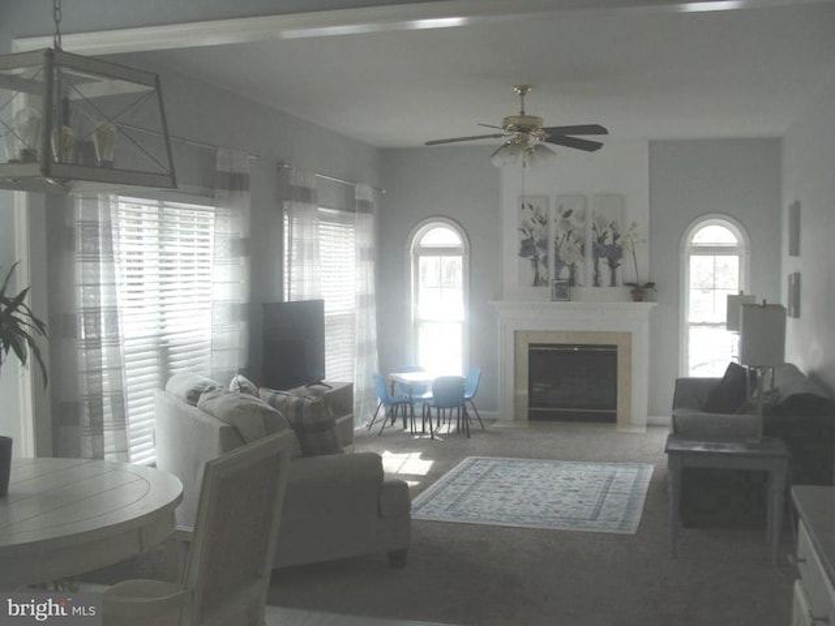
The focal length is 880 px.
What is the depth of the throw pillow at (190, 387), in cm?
521.5
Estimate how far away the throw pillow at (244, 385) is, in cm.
559.0
